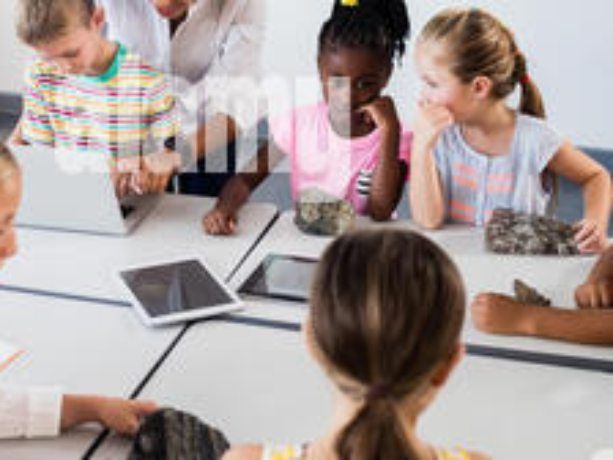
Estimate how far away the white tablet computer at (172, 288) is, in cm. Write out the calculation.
Edge pixels: (119, 274), (239, 306)
Physical size: about 22.7 cm
Size in pixels = sqrt((239 - 119)^2 + (306 - 274)^2) = 124 px
Focal length: about 1150 px
Distance from the camera = focal length * physical size / size in pixels = 1150 * 22.7 / 124 = 210.5 cm
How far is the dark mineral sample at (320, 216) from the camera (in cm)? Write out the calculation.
Edge pixels: (294, 214), (355, 214)
Physical size: about 12.5 cm
Size in pixels = 355 - 294 = 61 px
Distance from the camera = focal length * physical size / size in pixels = 1150 * 12.5 / 61 = 235.7 cm
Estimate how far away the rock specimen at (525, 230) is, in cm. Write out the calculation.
Edge pixels: (484, 231), (575, 235)
Physical size: about 17.8 cm
Size in pixels = sqrt((575 - 484)^2 + (235 - 231)^2) = 91 px
Distance from the camera = focal length * physical size / size in pixels = 1150 * 17.8 / 91 = 224.9 cm
